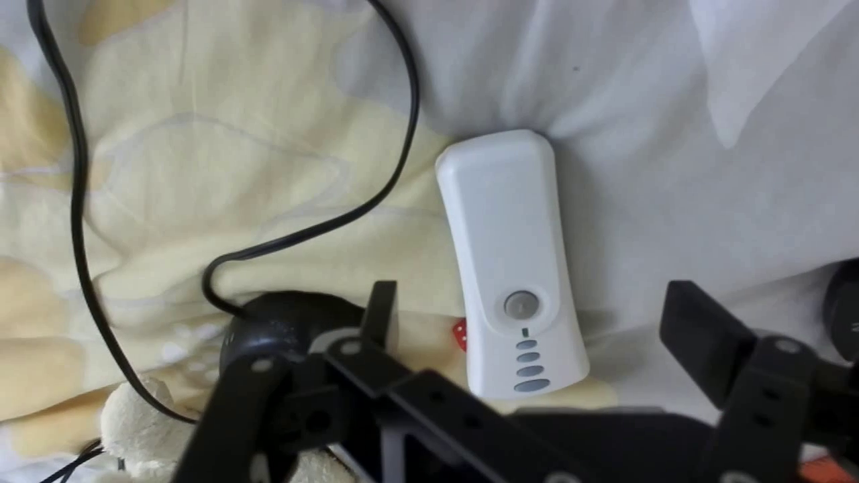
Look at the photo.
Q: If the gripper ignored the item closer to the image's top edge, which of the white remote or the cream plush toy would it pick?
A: the cream plush toy
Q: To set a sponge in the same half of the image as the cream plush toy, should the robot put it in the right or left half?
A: left
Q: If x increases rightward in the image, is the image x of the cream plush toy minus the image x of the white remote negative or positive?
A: negative
